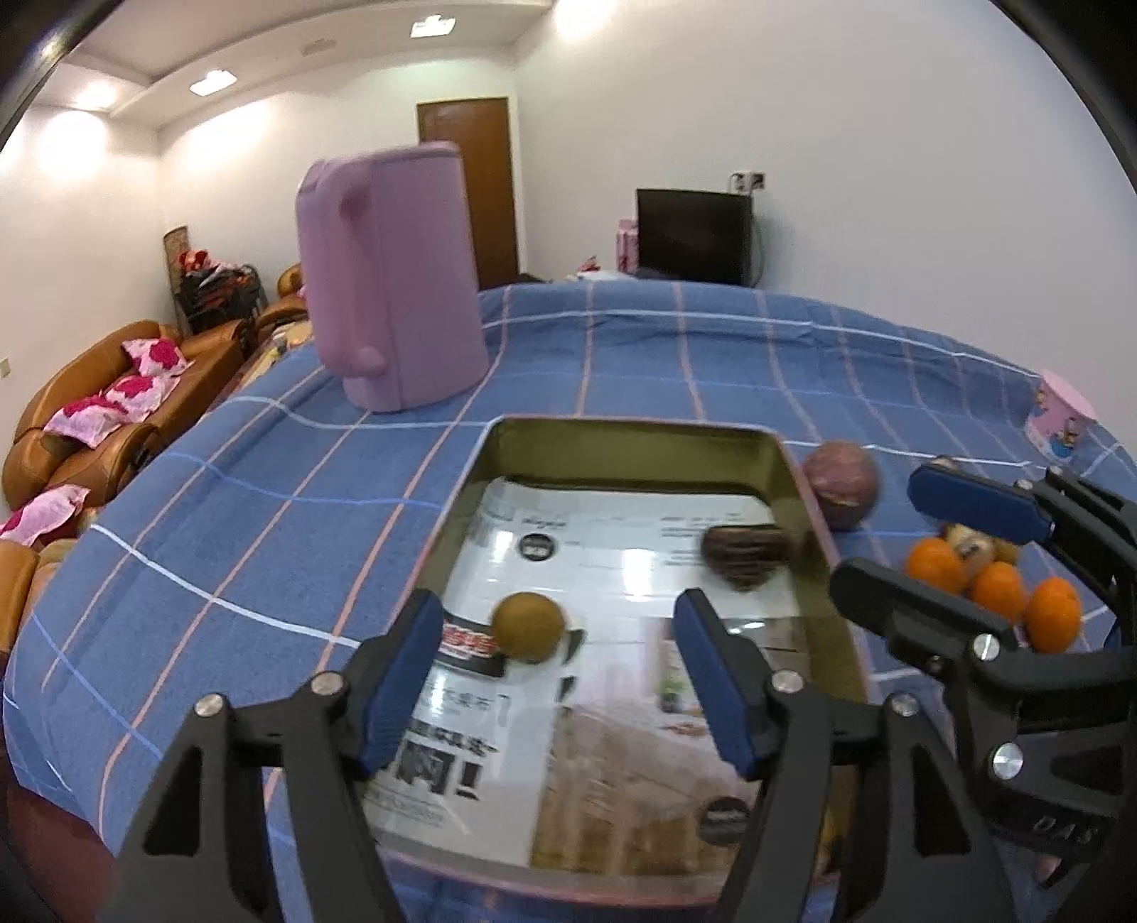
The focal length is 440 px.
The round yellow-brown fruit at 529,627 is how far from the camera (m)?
About 0.149 metres.
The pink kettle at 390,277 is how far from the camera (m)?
About 0.278 metres.
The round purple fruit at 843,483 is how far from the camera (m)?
About 0.186 metres.
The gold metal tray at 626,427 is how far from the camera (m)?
About 0.216 metres.
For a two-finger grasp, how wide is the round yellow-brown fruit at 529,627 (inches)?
About 1.1 inches.
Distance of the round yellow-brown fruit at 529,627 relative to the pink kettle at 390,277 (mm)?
About 266 millimetres.
